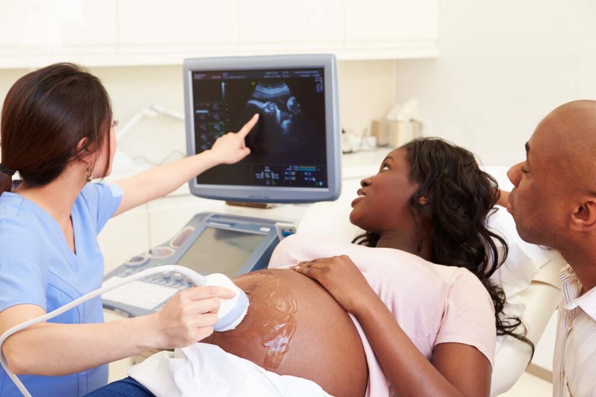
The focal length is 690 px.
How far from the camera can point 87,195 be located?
1.70m

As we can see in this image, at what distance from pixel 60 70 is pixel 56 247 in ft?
1.23

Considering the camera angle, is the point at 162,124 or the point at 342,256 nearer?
the point at 342,256

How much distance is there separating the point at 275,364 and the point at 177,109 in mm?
2582

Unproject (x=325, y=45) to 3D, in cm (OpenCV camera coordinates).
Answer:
(14, -79, 356)

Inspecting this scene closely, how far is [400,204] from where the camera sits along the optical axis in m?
1.74

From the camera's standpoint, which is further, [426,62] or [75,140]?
[426,62]

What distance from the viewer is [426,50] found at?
3.78m

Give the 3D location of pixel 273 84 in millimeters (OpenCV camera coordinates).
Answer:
(-68, -320, 1932)

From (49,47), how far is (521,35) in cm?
211

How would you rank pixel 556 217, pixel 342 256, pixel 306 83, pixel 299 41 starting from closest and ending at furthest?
pixel 556 217
pixel 342 256
pixel 306 83
pixel 299 41

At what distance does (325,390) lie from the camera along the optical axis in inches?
50.8

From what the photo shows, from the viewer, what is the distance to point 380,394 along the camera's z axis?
1343 mm

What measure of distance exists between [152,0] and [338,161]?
5.44 feet

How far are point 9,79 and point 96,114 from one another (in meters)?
2.13

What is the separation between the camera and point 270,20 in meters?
3.41

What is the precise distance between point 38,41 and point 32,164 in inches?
71.0

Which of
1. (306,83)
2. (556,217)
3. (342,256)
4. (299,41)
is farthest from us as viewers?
(299,41)

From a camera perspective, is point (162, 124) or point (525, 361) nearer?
point (525, 361)

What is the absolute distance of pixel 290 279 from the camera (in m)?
1.42

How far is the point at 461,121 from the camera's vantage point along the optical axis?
3600 mm

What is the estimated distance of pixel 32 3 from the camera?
2941 millimetres

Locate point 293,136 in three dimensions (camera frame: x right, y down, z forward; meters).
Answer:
(-0.01, -0.18, 1.95)
